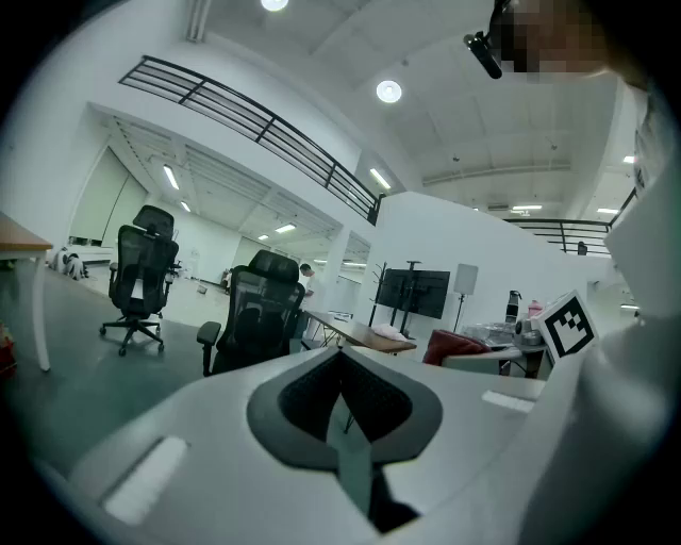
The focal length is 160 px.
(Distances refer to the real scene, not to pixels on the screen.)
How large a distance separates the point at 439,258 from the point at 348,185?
2.468 m

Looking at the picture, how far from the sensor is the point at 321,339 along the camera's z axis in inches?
114.64

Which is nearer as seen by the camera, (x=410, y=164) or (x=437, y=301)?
(x=437, y=301)

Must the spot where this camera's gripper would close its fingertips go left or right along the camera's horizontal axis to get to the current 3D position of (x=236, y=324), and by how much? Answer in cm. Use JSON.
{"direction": "left", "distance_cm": 62.1}

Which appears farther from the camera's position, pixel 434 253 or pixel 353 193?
pixel 353 193

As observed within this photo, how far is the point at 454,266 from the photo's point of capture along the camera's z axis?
2.218m

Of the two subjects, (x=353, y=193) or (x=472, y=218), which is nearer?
(x=472, y=218)

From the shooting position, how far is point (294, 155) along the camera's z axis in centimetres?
247.9

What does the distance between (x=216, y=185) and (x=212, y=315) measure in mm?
2886

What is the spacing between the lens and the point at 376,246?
360.9cm

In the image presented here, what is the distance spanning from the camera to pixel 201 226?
475.3cm

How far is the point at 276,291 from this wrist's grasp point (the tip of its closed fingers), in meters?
1.045

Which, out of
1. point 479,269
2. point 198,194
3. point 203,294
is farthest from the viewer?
point 203,294

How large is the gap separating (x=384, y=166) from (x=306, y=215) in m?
2.822

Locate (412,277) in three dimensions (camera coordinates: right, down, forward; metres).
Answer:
(1.155, 0.111, 2.430)

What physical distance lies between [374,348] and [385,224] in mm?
3270

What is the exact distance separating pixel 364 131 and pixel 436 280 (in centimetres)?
401.2

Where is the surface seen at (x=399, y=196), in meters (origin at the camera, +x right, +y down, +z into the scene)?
(1.465, -1.820, 3.609)

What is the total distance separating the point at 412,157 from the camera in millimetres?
4802

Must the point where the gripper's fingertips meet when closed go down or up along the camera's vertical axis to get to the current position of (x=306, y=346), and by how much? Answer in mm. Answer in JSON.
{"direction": "down", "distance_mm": 391}

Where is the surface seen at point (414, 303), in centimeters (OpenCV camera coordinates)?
(112.1, 50.5, 226.1)

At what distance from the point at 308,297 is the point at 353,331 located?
177.2 centimetres

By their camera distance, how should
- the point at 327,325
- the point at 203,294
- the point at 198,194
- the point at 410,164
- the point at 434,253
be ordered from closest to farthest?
the point at 327,325, the point at 434,253, the point at 198,194, the point at 203,294, the point at 410,164

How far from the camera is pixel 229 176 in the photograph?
99.53 inches

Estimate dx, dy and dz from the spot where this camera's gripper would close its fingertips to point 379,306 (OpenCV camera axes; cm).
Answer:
(70.1, 58.9, 269.2)

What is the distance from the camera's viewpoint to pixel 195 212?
4.530 meters

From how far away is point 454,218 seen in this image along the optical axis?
2442 millimetres
